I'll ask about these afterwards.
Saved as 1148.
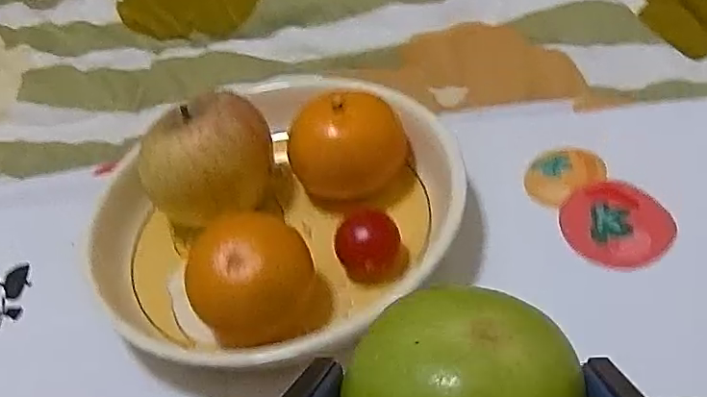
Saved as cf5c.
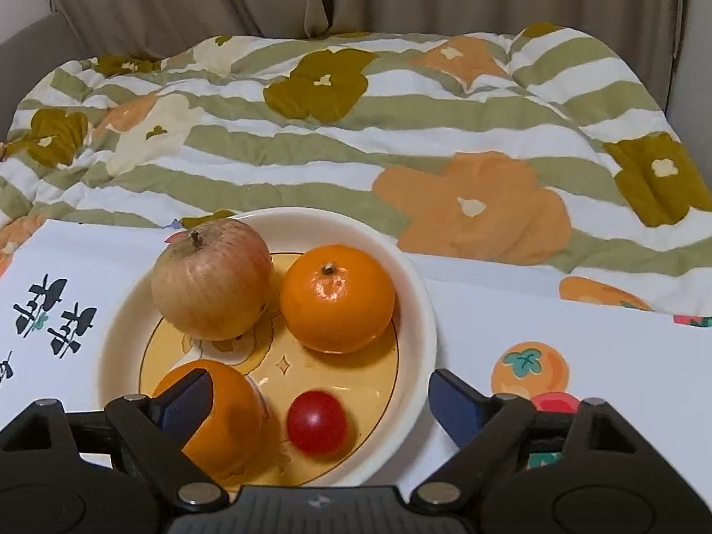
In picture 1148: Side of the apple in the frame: right.
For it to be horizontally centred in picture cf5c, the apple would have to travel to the right.
